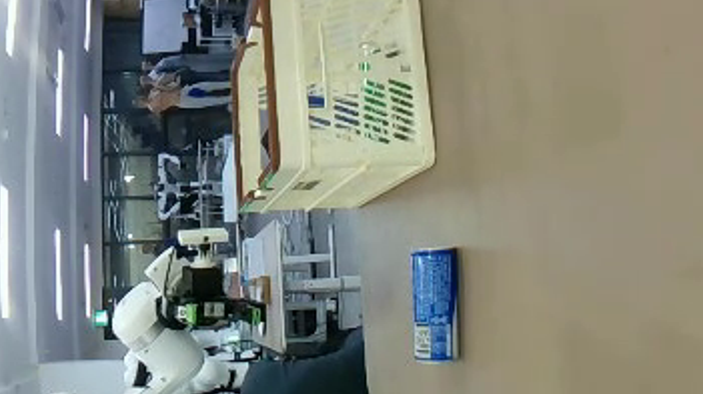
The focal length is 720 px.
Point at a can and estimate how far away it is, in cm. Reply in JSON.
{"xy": [433, 305], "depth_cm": 81.3}
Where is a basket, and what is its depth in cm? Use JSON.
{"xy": [339, 91], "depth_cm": 85.3}
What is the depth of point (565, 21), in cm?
56.5
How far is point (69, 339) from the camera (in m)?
4.899
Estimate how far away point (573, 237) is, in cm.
58.5
